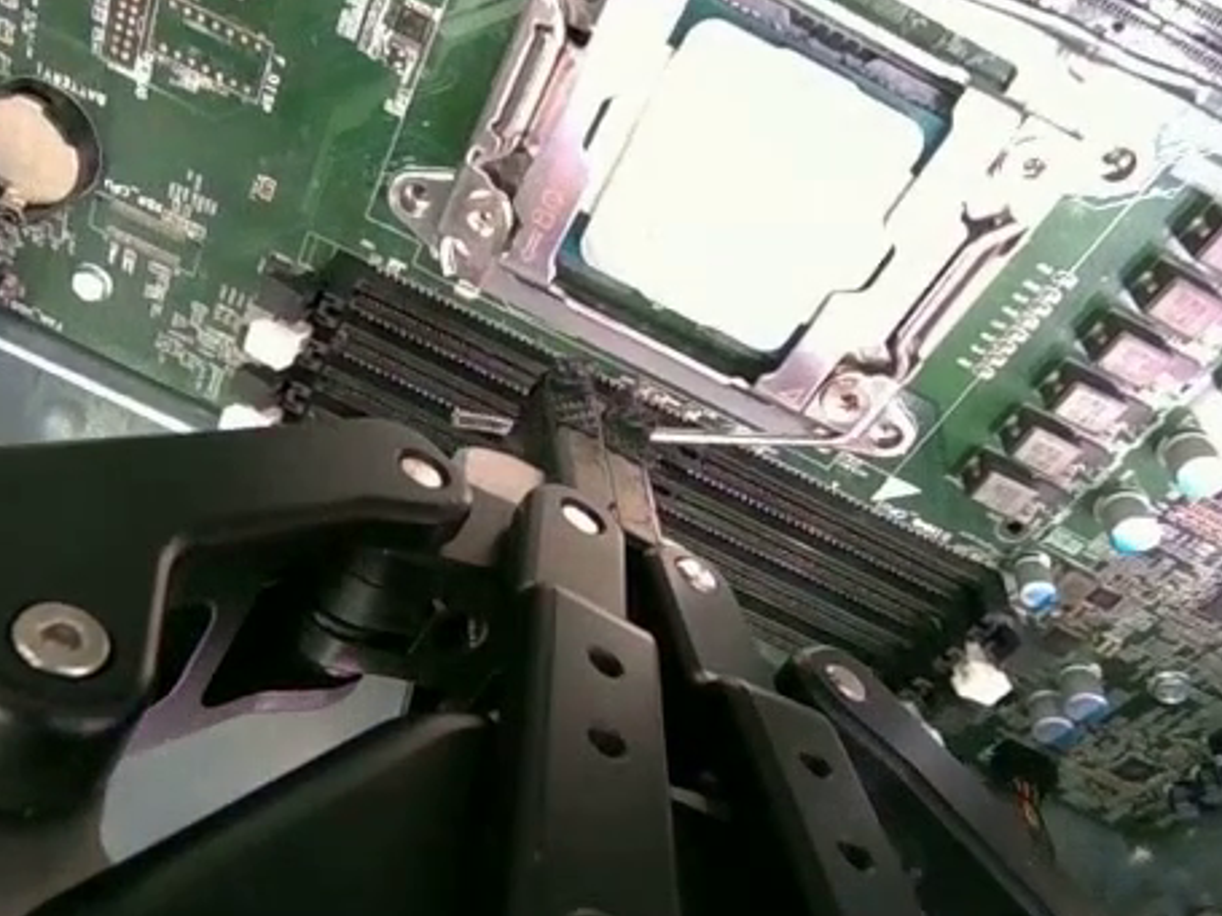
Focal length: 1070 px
Could you tell me the width of the chip located at 747,178? -> 1.7 in
Compute the depth of the thin lever located at 758,436 in camera coordinates. -> 7.7 in
I'm wondering how far the chip located at 747,178 is from the lowered cover located at 559,122. -> 1.2 in
What depth would a depth sensor at the camera report for the lowered cover located at 559,122? -> 6.5 in
